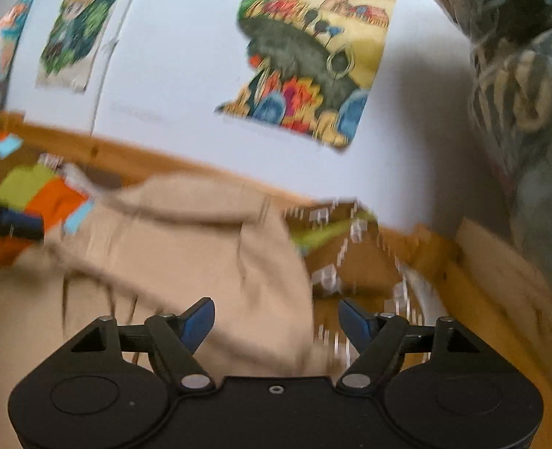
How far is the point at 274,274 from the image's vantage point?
0.257 meters

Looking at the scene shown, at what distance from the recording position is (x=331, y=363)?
0.228 m

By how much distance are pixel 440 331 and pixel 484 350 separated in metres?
0.018

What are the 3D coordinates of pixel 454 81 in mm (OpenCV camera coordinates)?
(312, -257, 355)

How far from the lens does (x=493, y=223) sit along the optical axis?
1.319 ft

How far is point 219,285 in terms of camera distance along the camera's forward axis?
264 mm

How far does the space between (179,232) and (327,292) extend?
0.575 feet

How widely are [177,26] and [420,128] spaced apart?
1.600 feet

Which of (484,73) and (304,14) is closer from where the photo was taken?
(484,73)

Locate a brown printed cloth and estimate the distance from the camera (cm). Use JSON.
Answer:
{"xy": [350, 255], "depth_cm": 28.1}

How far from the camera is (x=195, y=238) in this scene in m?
0.295

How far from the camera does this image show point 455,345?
0.230ft

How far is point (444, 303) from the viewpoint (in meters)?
0.320

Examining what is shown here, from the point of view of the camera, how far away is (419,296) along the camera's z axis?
265 mm

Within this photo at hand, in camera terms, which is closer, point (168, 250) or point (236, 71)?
point (168, 250)

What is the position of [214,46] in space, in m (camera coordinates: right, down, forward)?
(-0.110, -0.322, 0.408)

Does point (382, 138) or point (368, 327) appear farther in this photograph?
point (382, 138)

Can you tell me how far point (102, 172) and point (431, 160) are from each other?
1.973ft
